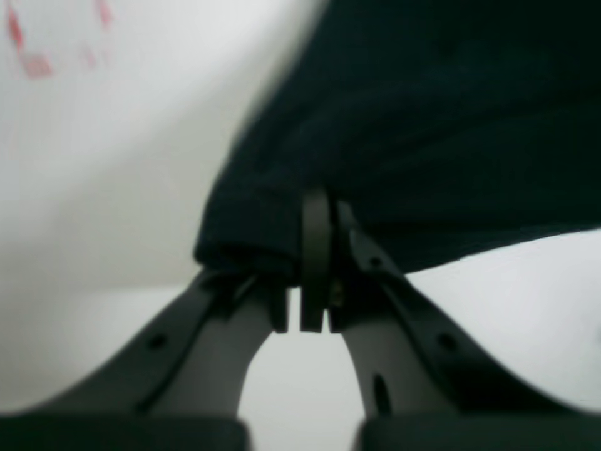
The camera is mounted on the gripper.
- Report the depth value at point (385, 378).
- 7.4 cm
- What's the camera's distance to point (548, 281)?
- 21.0 cm
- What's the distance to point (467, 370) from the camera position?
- 5.6 cm
